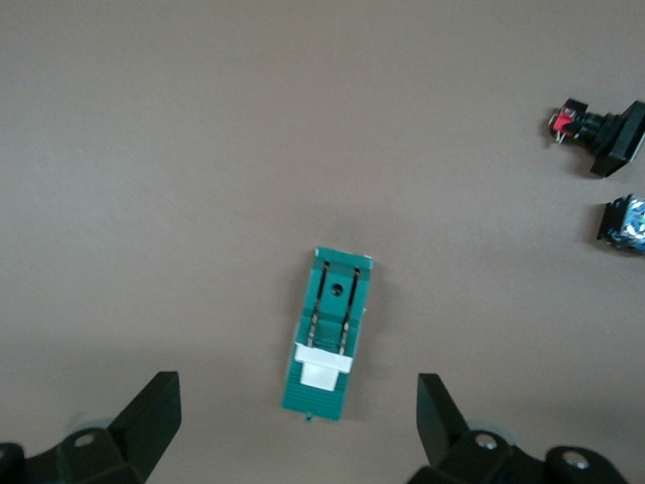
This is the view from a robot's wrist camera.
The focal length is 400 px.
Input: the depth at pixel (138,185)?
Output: 33.7 cm
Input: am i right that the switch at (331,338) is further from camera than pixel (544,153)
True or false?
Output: False
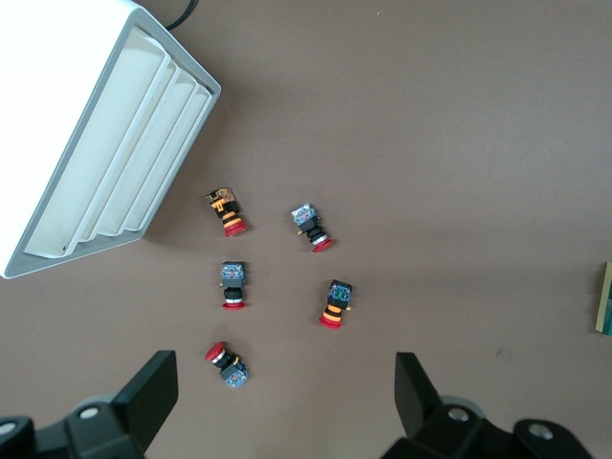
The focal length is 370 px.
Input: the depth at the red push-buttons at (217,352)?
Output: 63.1 cm
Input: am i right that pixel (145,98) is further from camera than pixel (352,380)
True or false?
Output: False
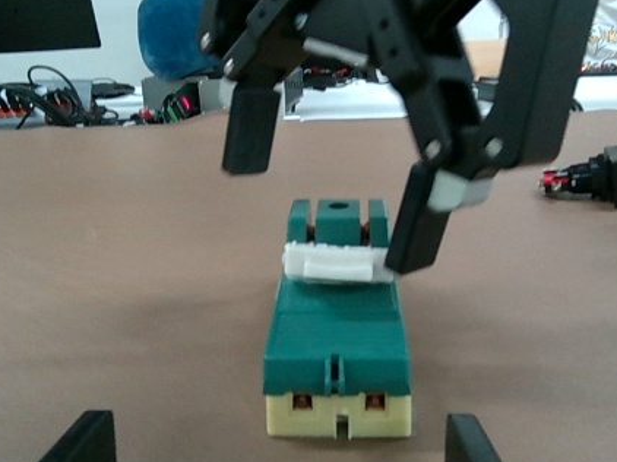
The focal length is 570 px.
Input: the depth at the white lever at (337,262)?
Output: 18.9 cm
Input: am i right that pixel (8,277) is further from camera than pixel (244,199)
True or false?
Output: False
